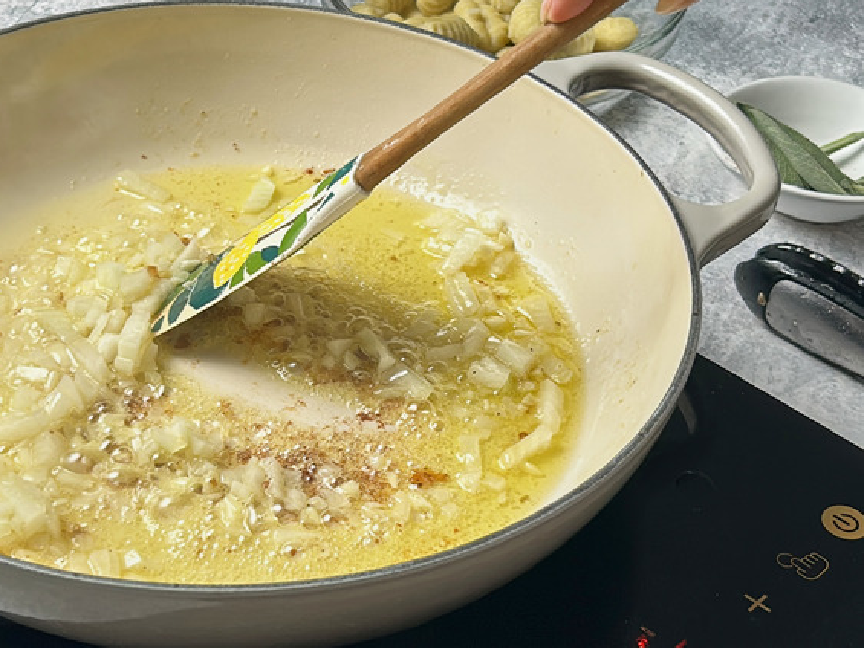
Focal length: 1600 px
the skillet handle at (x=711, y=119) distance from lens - 56.0 centimeters
